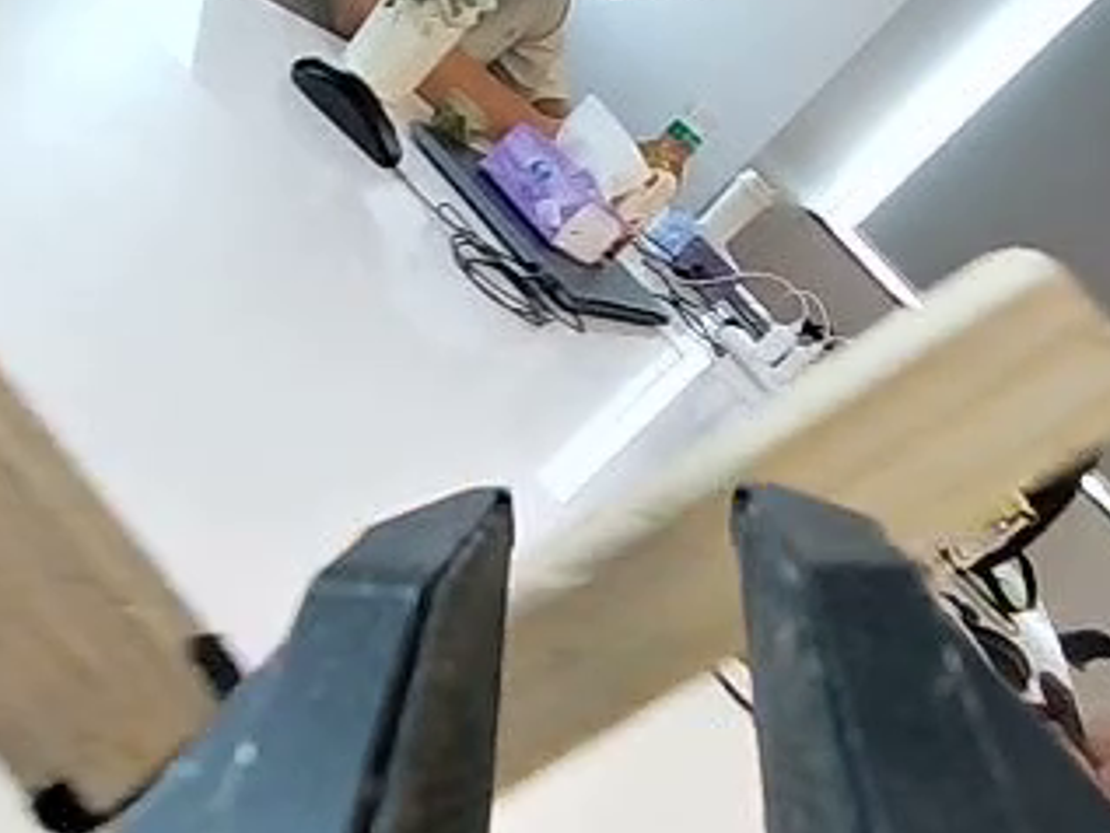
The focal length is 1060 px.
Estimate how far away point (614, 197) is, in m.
1.029
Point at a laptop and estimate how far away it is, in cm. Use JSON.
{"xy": [593, 288], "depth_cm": 102.6}
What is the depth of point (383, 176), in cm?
82.8
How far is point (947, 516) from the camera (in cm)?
9.8
